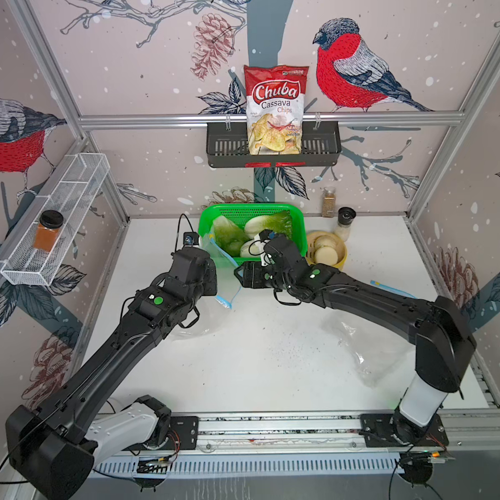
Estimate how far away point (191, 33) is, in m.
0.805
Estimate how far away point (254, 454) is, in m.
0.723
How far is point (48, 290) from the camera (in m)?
0.840
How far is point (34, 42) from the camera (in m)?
0.769
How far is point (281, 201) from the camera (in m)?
1.221
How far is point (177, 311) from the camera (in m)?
0.524
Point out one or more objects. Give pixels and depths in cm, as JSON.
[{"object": "black top pepper grinder", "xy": [346, 215], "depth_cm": 108.1}, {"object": "red cassava chips bag", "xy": [275, 93], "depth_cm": 86.4}, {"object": "orange spice jar black lid", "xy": [51, 221], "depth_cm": 67.3}, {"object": "aluminium base rail", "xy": [287, 444], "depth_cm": 73.6}, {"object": "glass spice shaker", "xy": [328, 195], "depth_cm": 120.4}]
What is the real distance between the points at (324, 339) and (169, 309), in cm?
56.3
